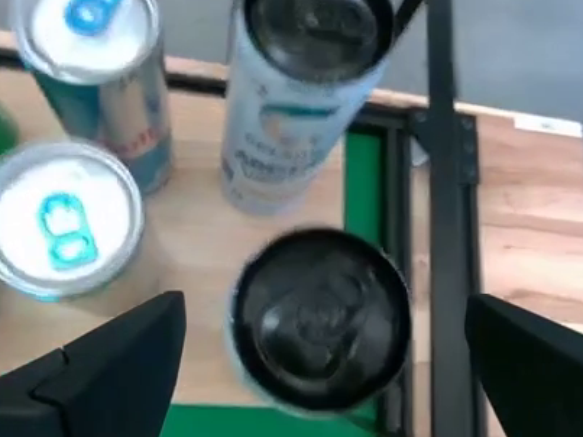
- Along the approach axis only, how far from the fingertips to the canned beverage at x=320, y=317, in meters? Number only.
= 0.021
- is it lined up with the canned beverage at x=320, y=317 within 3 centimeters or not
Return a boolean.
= true
